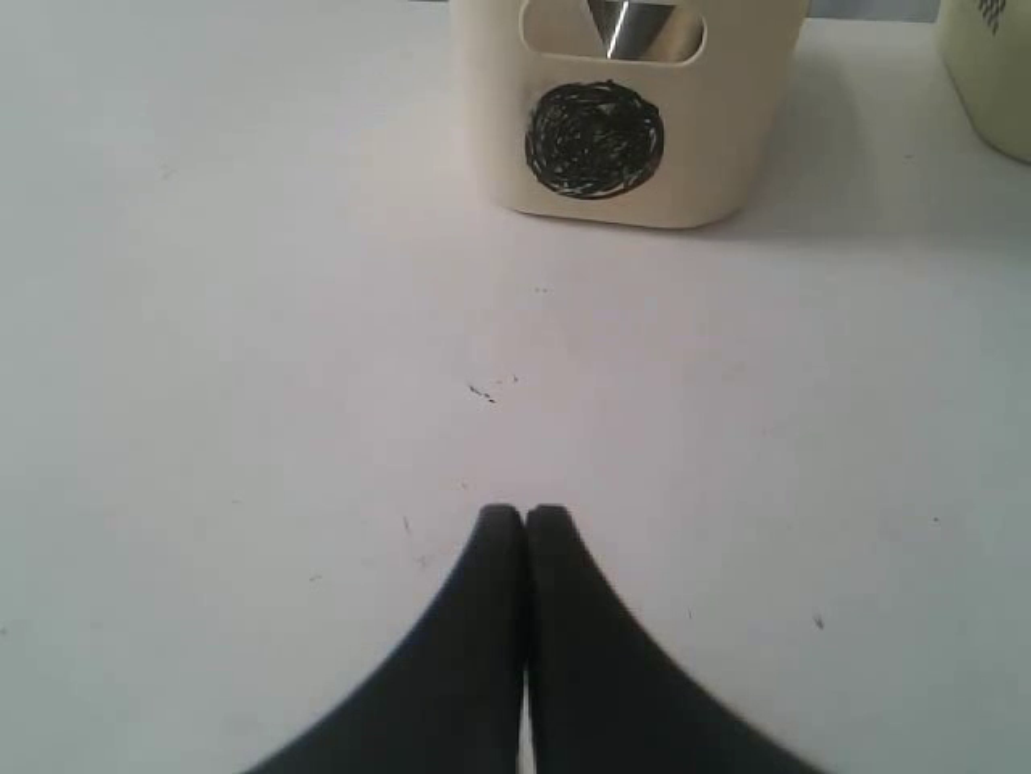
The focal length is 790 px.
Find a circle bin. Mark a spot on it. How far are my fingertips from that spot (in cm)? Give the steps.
Where the fingertips would meet: at (523, 562), depth ≈ 12.0 cm
Circle bin: at (629, 153), depth ≈ 38.4 cm
Forward = object depth − fingertip depth = 38.4 − 12.0 = 26.4 cm
Right of the fingertips ≈ 5.5 cm
Down from the fingertips ≈ -12.7 cm
Straight-line distance = √(forward² + right² + down²) = √(26.4² + 5.5² + (-12.7)²) = 29.8 cm
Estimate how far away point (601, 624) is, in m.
0.083
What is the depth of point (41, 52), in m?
0.588
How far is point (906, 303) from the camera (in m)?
0.383
